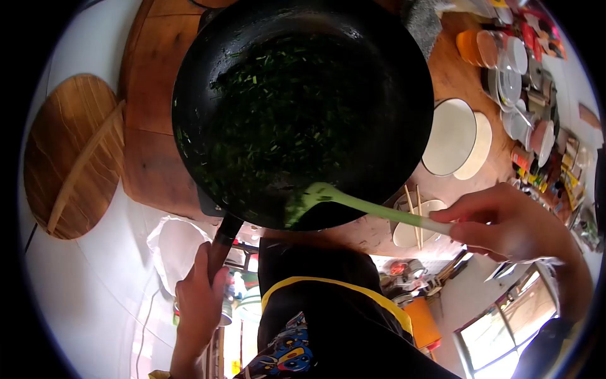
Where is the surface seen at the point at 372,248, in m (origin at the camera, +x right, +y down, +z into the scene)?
(0.170, 0.163, 0.543)

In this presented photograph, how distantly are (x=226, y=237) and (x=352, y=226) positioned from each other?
0.319m

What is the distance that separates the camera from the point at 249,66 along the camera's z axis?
0.206m

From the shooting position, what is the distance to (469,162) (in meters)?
0.415

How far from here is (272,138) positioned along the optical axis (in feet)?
0.874

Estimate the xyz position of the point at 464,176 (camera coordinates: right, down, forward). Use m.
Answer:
(0.434, -0.049, 0.440)

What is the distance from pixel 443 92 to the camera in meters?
0.299

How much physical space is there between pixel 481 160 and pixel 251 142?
1.988 feet

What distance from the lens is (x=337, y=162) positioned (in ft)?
1.025

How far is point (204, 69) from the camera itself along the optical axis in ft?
0.580

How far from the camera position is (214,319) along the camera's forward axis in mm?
206

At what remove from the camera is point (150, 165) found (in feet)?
1.029

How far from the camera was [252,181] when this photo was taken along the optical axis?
287 mm

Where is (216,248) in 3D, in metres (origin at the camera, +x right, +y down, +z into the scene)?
(-0.132, 0.075, 0.231)
